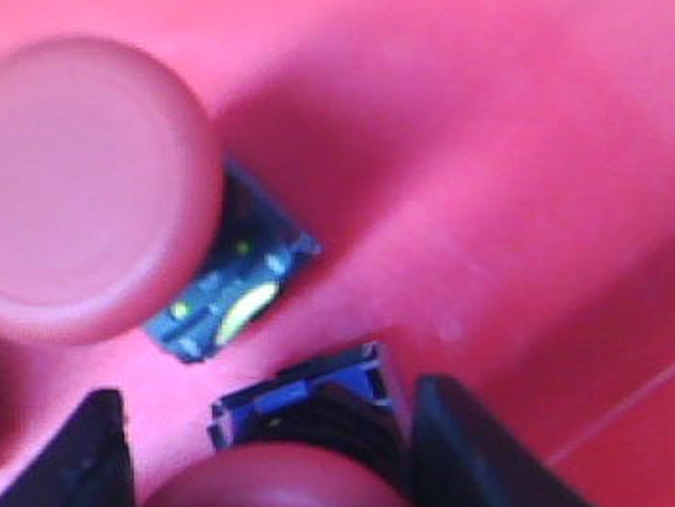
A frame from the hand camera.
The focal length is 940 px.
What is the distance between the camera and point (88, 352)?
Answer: 18.3 cm
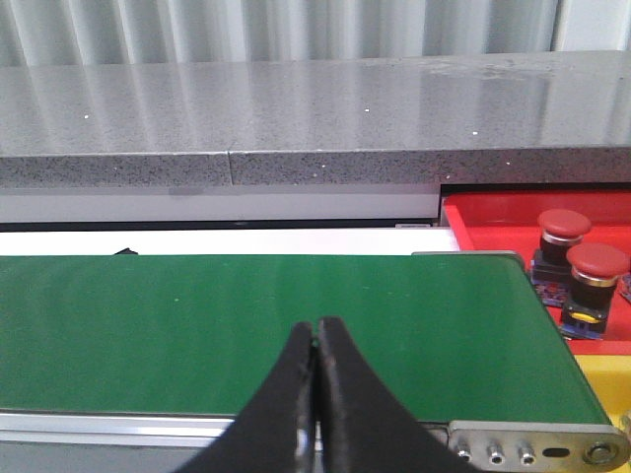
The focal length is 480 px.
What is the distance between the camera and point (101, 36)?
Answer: 108.2 cm
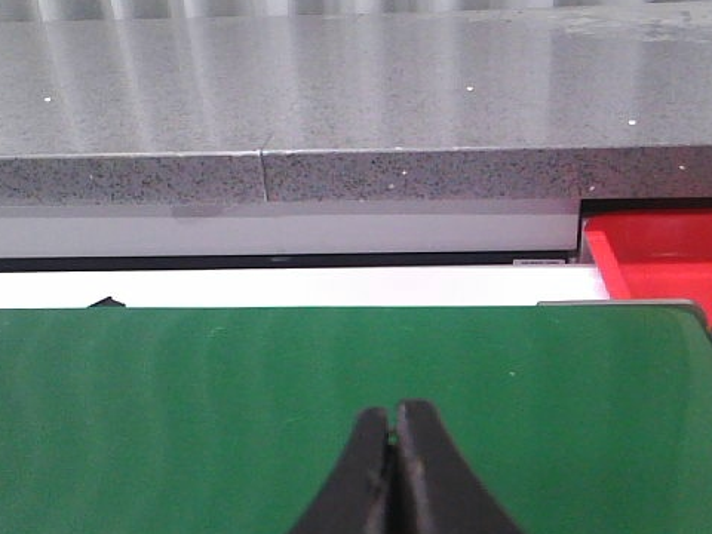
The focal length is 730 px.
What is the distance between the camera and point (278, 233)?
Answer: 54.9 cm
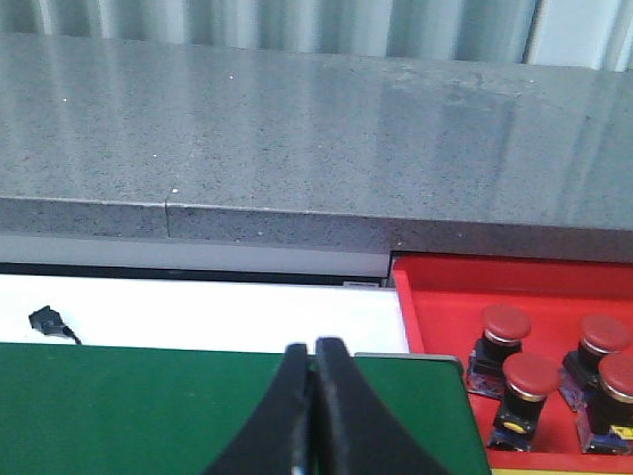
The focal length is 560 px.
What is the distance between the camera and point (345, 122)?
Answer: 74.2 cm
